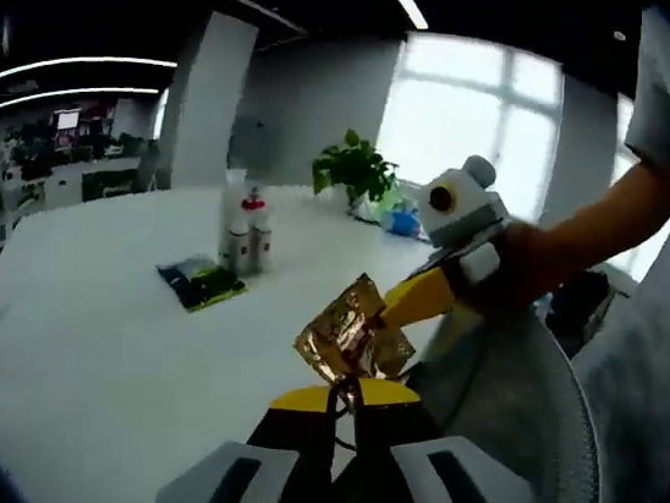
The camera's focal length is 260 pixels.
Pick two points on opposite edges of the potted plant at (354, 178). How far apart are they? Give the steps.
Actual size ≈ 35.3 cm
Endpoints: (323, 151), (379, 200)
Size in pixels = sqrt((379 - 323)^2 + (200 - 151)^2) = 74 px
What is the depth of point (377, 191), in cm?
116.7
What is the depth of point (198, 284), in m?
0.377
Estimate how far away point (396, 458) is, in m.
0.050
